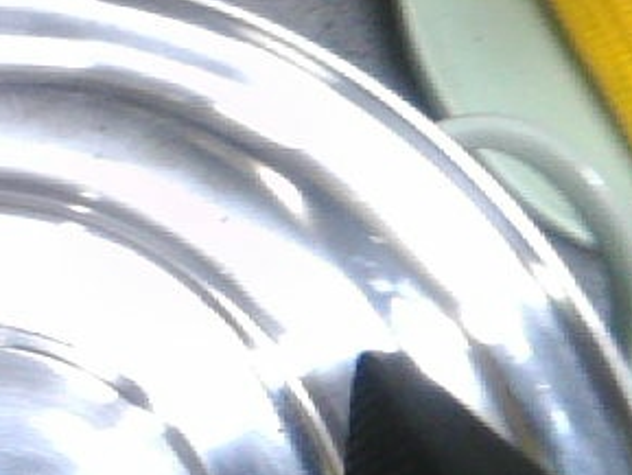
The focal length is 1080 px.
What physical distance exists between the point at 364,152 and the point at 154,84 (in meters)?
0.04

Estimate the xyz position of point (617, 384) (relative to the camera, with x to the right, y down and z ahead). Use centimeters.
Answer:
(5.9, 2.9, 23.2)

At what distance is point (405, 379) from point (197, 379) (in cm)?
15.6

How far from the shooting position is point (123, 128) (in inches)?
8.93

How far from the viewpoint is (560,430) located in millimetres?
231

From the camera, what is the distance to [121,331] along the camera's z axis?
0.856ft

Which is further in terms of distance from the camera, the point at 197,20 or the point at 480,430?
the point at 197,20

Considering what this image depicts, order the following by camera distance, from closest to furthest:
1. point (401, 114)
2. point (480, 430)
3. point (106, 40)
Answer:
1. point (480, 430)
2. point (106, 40)
3. point (401, 114)

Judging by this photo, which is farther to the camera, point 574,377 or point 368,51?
point 368,51

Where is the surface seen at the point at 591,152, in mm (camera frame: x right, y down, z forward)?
(102, -33, 428)

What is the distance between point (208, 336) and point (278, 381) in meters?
0.02

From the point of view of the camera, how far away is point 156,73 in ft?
0.68

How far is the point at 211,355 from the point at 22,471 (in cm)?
5.2

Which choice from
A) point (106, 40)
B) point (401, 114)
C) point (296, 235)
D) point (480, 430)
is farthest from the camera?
point (296, 235)

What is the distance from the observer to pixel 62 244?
0.820 feet

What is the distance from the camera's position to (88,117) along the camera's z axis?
0.734 ft

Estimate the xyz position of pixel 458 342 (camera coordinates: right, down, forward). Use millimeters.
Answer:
(29, 22, 237)

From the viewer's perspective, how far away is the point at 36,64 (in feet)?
0.67

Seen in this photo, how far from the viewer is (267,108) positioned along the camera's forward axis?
0.22 metres

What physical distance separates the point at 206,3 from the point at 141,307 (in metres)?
0.09

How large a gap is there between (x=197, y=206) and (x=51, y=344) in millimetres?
51

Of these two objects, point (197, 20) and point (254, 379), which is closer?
point (197, 20)

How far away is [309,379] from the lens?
0.26m
